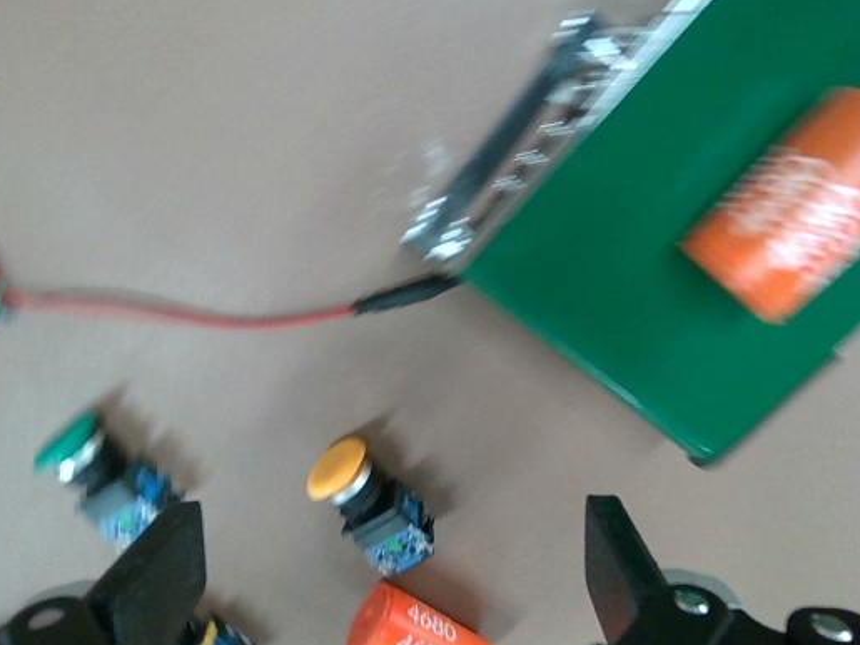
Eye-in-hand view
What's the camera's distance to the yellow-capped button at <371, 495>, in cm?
35.9 centimetres
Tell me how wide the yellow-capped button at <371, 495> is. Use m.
0.043 metres
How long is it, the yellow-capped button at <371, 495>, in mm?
83 millimetres
